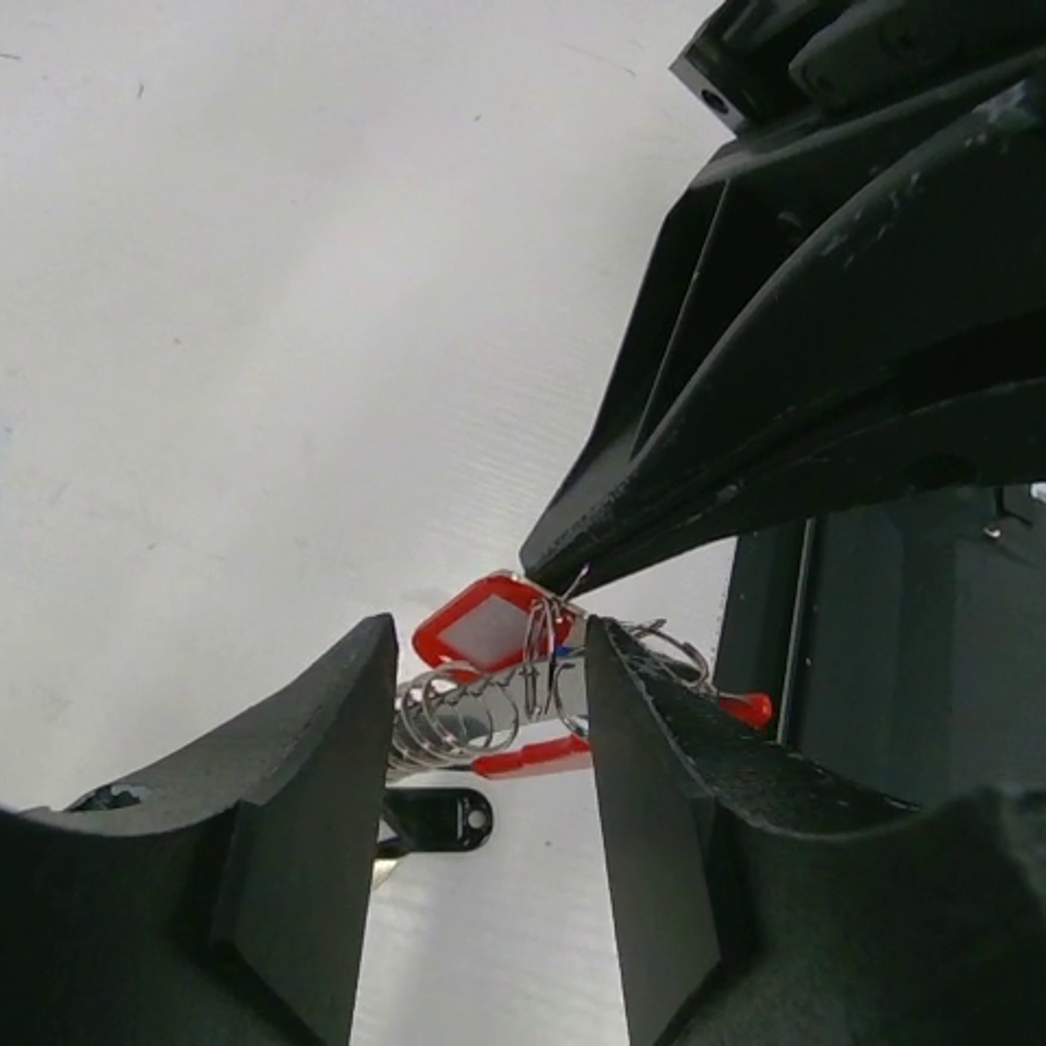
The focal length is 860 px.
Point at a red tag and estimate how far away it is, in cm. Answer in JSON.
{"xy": [480, 626], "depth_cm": 17.6}
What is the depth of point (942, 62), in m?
0.093
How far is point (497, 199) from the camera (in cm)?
43.8
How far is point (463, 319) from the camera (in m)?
0.400
